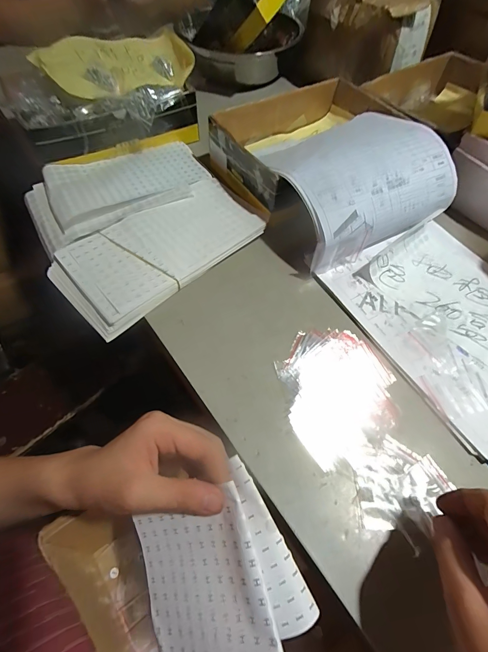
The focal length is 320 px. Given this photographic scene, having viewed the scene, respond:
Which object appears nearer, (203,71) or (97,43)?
(97,43)

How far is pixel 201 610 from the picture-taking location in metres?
0.233

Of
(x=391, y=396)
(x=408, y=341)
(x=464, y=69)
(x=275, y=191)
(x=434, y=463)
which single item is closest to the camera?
(x=434, y=463)

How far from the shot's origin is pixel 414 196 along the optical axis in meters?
0.409

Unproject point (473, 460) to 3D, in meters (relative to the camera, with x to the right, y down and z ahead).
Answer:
(0.214, 0.126, 0.297)

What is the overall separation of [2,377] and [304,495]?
2.130ft

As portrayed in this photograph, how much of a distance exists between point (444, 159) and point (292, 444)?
40.5 centimetres

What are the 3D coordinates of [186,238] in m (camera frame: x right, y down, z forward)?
(-0.075, -0.112, 0.421)

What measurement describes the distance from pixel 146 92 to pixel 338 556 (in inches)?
23.89

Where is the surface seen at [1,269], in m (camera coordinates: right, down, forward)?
(-0.693, -0.159, 0.912)

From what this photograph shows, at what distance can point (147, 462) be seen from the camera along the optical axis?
23.3 centimetres

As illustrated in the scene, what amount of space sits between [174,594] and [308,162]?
47.8cm

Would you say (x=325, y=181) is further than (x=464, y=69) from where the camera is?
No

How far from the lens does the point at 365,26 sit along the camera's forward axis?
56.0cm

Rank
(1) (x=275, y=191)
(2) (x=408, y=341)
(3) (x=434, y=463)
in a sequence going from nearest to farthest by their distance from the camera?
(3) (x=434, y=463)
(2) (x=408, y=341)
(1) (x=275, y=191)

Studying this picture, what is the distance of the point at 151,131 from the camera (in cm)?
52.2

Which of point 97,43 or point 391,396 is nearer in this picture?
point 391,396

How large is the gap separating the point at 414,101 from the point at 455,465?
0.667 meters

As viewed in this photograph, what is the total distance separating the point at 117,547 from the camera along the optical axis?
0.361m

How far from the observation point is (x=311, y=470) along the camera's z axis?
282 mm

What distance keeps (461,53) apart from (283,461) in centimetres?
79.8

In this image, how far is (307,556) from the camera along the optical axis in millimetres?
252

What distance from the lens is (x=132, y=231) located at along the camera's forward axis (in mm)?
419
